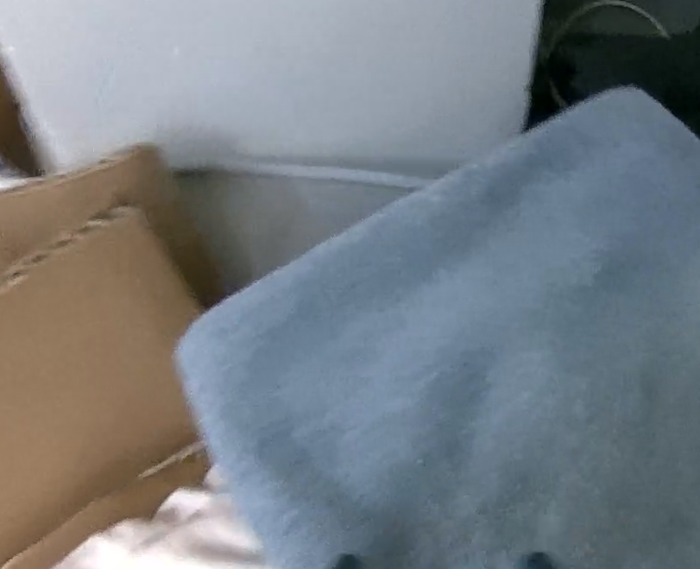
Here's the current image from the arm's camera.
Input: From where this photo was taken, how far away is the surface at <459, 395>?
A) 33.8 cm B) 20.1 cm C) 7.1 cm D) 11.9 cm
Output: B)
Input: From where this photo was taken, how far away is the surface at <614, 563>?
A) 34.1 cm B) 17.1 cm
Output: B)
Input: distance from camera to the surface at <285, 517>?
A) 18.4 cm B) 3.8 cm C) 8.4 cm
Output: A)
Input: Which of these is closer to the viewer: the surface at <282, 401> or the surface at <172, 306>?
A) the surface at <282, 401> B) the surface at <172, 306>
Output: A)
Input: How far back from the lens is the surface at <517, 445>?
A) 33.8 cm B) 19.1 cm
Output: B)
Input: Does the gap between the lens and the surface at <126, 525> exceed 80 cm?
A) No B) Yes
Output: A)
